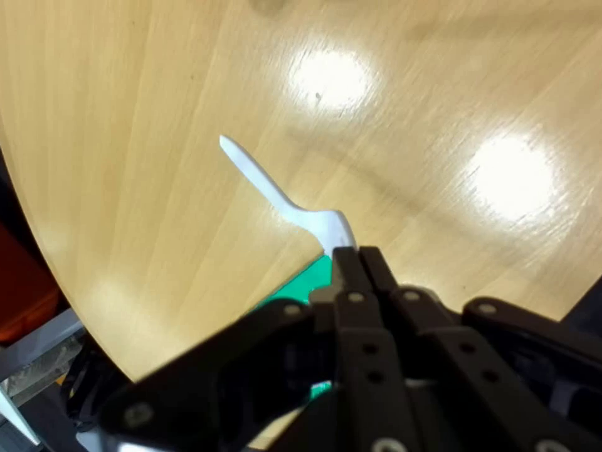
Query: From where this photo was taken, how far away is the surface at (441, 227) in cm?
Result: 37 centimeters
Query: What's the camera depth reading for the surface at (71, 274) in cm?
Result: 84 centimeters
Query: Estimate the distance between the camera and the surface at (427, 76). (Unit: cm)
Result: 32 centimeters
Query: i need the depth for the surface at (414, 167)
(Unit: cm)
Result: 35 centimeters
